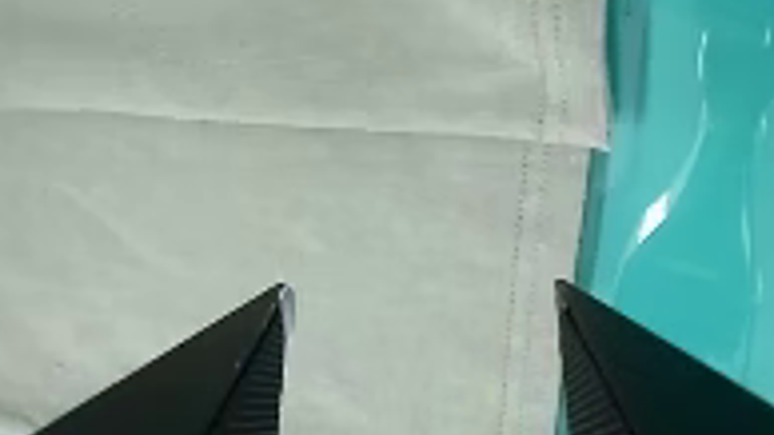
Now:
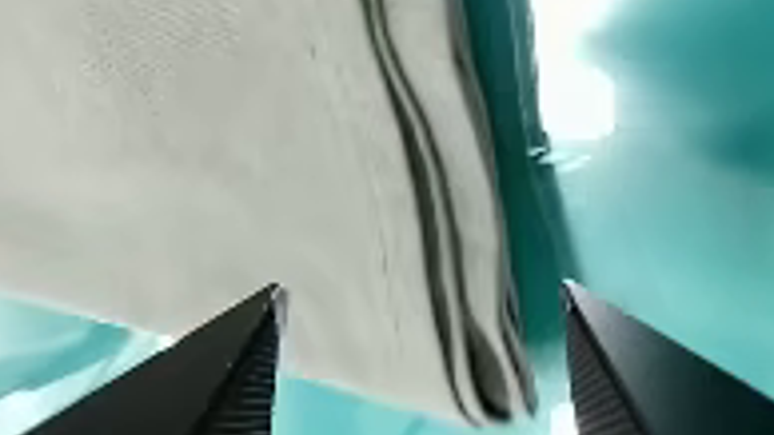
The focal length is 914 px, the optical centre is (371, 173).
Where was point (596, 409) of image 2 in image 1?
on the gripper
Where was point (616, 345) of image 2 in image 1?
on the gripper
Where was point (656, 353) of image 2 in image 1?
on the gripper
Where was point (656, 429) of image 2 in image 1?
on the gripper
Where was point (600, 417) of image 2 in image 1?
on the gripper
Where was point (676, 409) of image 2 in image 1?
on the gripper
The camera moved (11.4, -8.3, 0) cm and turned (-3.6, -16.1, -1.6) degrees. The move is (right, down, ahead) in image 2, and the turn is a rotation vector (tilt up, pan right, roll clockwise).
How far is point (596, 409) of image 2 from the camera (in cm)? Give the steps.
Same point in image 1: it moves with the camera, so can't triangulate
Estimated depth ≈ 15.5 cm
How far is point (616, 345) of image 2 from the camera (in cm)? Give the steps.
Same point in image 1: it moves with the camera, so can't triangulate
Estimated depth ≈ 14.4 cm
